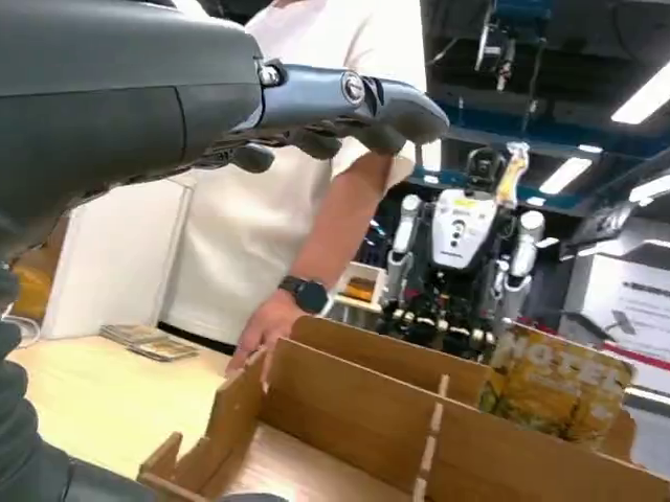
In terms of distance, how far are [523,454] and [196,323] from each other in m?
0.597

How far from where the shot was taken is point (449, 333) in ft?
7.235

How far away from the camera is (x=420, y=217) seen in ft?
7.607

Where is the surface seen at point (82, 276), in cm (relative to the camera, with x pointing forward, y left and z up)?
(54.9, 31.4, -3.2)

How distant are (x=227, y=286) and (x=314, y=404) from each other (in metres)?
0.481

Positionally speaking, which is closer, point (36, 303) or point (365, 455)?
point (365, 455)

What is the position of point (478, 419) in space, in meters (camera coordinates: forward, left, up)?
(0.219, -0.069, -0.081)

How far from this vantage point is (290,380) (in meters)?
0.259

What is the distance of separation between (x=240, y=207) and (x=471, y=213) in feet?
5.293

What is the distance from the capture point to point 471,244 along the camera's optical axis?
82.41 inches

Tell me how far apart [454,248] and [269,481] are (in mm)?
1990

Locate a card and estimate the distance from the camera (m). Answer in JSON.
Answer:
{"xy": [556, 386], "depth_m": 0.205}

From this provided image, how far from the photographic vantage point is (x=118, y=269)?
0.605 meters

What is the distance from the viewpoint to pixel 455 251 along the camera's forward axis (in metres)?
2.115

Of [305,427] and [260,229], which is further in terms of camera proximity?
[260,229]

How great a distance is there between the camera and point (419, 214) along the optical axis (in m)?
2.323

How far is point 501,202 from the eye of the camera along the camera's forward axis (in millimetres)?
2117

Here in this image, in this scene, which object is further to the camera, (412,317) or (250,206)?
(412,317)
